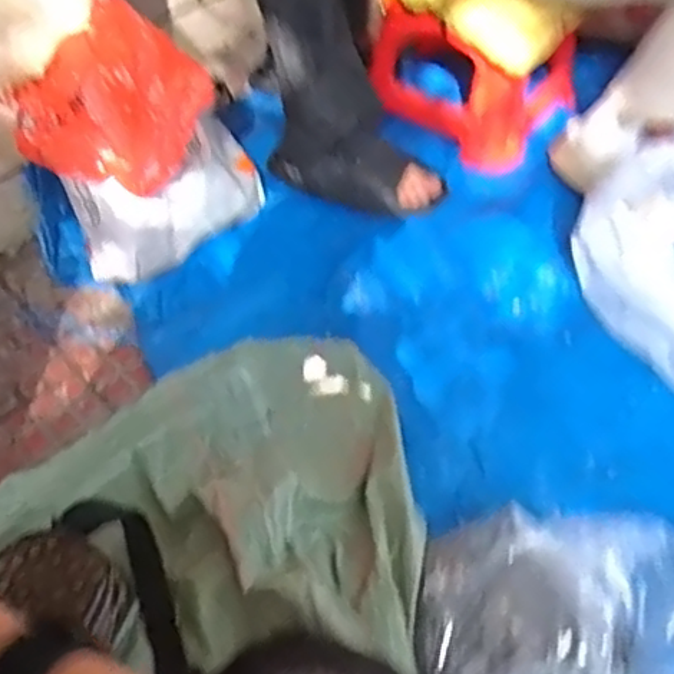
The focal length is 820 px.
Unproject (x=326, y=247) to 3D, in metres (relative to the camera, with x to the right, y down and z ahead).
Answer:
(-0.021, -0.137, 1.224)

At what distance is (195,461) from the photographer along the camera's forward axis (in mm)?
955

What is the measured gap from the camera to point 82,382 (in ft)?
3.412

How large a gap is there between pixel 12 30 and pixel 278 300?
0.524 metres

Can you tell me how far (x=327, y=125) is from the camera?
1.193 m

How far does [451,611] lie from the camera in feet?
2.631

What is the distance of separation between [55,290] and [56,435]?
23.2 centimetres

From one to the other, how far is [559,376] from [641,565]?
1.227 ft

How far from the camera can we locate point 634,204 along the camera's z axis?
112.4 cm

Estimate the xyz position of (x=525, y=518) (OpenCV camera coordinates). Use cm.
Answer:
(16.8, 16.2, 82.1)

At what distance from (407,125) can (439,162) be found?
79 mm

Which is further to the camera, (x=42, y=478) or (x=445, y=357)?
(x=445, y=357)

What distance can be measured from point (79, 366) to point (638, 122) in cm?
87.2

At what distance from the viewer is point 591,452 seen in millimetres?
1042

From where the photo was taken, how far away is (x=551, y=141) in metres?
1.368

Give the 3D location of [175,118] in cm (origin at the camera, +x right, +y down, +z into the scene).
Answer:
(-20.6, -27.8, 99.7)

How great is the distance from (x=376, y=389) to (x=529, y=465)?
0.653 ft

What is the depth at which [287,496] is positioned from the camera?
86.8 cm

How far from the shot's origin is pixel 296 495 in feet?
2.956
